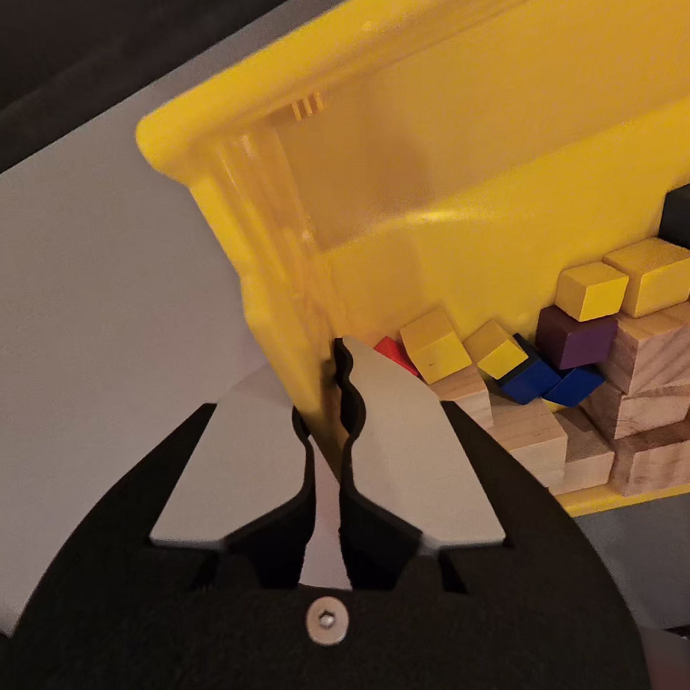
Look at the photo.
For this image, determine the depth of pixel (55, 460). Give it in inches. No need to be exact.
The camera is 11in from pixel (55, 460).
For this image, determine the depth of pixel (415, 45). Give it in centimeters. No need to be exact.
The depth is 14cm.
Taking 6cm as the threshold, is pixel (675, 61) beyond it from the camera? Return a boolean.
true
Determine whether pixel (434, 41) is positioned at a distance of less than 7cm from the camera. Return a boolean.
false
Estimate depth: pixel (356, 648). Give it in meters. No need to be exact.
Depth: 0.04m.
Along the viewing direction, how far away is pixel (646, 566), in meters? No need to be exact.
Around 0.32m.
